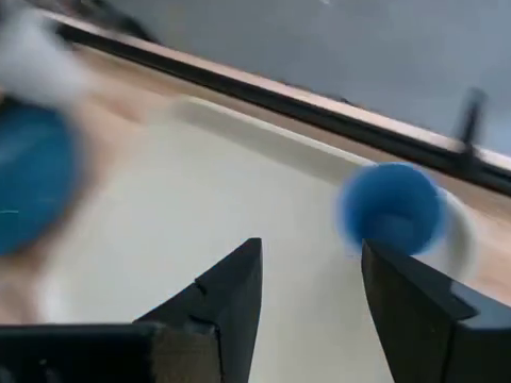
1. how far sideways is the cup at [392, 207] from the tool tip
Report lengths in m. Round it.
0.10 m to the right
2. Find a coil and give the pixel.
I can't see the coil here.
